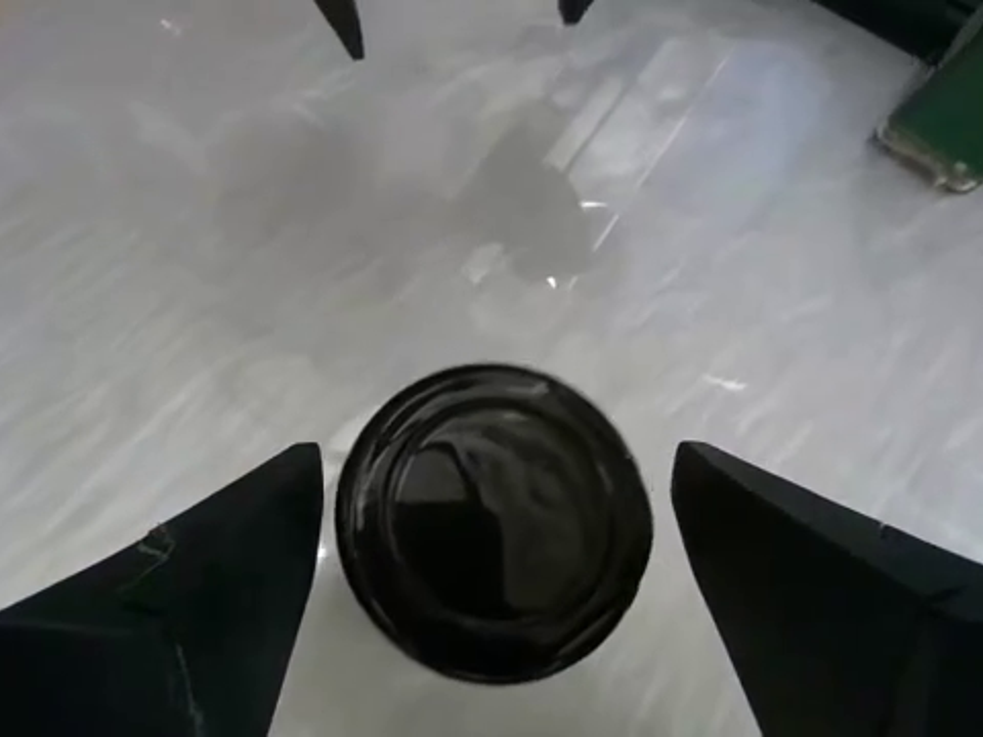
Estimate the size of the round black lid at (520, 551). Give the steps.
True size ≈ 4.4 cm
Edge pixels: (379, 410), (605, 636)
Size in the image = √((605 - 379)² + (636 - 410)²) = 320 px
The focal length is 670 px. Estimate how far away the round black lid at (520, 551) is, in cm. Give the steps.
Depth = focal length · true size / size in the image = 670 · 4.4 / 320 = 9.2 cm
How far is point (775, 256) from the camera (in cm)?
24.2
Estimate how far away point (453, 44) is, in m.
0.26
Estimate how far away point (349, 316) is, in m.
0.22
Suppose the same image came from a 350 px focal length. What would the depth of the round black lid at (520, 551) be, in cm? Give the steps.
Depth = focal length · true size / size in the image = 350 · 4.4 / 320 = 4.8 cm
